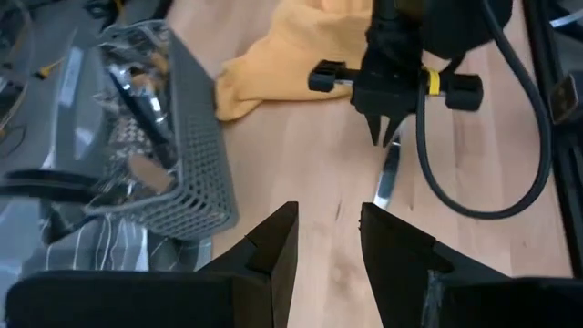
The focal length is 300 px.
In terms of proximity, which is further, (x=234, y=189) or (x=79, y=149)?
(x=234, y=189)

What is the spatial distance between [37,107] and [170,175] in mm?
3002

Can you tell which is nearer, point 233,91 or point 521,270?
point 521,270

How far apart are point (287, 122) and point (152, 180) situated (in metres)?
0.23

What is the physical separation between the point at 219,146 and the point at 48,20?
4.00 meters

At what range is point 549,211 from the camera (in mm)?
311

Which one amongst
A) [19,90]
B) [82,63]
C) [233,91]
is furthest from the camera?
[19,90]

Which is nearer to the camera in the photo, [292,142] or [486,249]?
[486,249]

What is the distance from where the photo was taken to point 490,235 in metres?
0.32

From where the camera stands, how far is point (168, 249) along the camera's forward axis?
0.40 metres

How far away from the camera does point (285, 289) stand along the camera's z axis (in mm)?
80

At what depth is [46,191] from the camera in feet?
0.87

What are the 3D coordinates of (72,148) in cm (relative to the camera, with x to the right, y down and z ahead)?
(-23.3, -2.0, 30.6)

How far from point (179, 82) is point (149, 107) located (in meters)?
0.08

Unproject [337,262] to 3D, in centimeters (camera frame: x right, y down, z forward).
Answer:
(5.2, 11.6, 35.6)

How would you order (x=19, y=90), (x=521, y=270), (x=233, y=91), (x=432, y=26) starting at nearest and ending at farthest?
(x=432, y=26), (x=521, y=270), (x=233, y=91), (x=19, y=90)

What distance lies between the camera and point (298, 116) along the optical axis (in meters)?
0.47

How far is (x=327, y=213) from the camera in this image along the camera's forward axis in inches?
15.18

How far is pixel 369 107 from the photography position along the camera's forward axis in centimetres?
30.4

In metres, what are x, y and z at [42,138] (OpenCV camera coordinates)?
(-1.926, -0.215, 2.229)

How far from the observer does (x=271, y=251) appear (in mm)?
69

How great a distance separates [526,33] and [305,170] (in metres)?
0.36

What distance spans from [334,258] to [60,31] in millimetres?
3844
